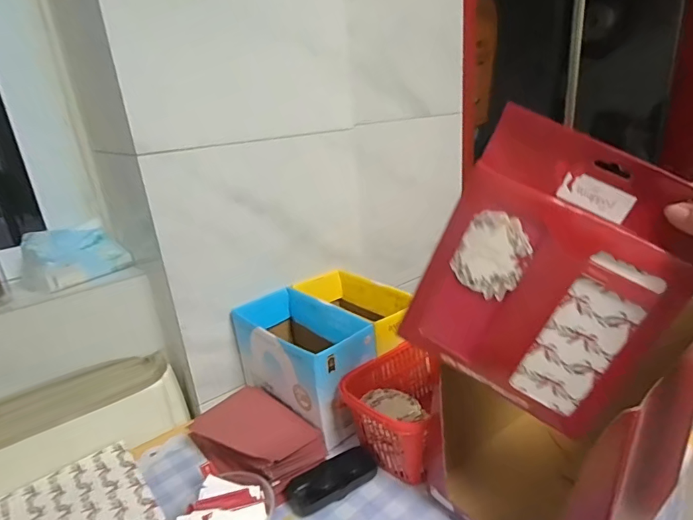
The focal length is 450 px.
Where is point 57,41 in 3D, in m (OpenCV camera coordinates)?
(-0.438, -0.331, 0.730)

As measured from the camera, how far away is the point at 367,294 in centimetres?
82.2

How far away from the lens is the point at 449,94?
110.1 centimetres

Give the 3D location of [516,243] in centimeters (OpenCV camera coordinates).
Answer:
(14.5, -1.3, 37.9)

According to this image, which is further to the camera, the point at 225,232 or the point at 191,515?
the point at 225,232

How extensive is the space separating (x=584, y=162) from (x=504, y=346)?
0.17m

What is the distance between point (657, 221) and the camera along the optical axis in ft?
1.12

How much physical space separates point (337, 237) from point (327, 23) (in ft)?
1.16

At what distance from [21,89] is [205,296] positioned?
16.25 inches

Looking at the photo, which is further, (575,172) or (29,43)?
(29,43)

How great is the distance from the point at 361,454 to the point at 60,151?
26.34 inches

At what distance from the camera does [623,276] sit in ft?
1.15

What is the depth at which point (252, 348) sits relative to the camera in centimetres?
70.6

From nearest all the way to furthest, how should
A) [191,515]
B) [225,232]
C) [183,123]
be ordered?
[191,515], [183,123], [225,232]

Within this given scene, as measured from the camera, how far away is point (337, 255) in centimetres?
85.2

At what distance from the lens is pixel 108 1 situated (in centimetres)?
56.4

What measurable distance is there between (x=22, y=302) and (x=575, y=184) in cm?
76.0

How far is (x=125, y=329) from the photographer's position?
2.506ft

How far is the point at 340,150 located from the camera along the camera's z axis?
0.83 m

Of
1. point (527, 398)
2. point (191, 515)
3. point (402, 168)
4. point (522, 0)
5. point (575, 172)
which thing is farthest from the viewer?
point (522, 0)

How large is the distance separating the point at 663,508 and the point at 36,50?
3.451 ft

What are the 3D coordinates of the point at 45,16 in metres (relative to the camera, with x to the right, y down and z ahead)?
(-0.447, -0.362, 0.719)

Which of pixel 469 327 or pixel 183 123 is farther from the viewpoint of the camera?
pixel 183 123
